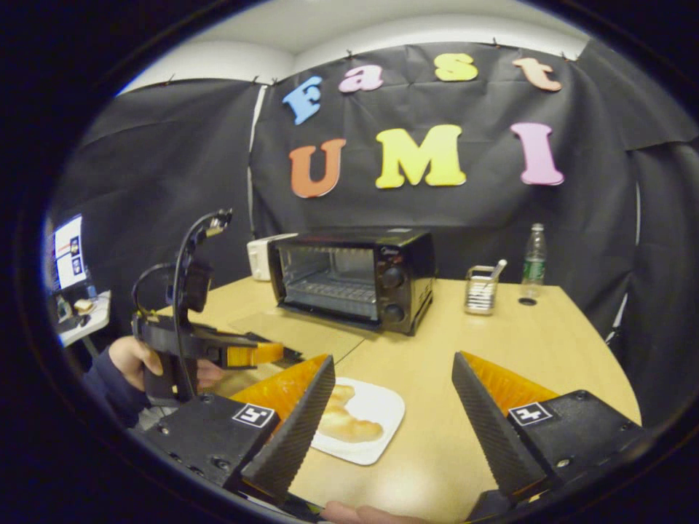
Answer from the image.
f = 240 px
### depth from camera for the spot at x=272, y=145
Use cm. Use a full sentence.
From the viewpoint of this photo, the spot at x=272, y=145 is 109.9 cm away.

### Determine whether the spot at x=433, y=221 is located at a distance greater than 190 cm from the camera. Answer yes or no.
No.

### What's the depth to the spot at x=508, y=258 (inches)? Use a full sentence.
From where the picture was taken, the spot at x=508, y=258 is about 27.0 in away.

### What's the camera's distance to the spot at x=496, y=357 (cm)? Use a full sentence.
In this image, the depth of the spot at x=496, y=357 is roughly 29.4 cm.

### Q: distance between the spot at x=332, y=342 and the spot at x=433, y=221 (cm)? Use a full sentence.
From the spot at x=332, y=342 to the spot at x=433, y=221 it is 62.2 cm.

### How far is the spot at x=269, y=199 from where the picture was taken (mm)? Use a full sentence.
The estimated depth of the spot at x=269, y=199 from the camera is 1160 mm.

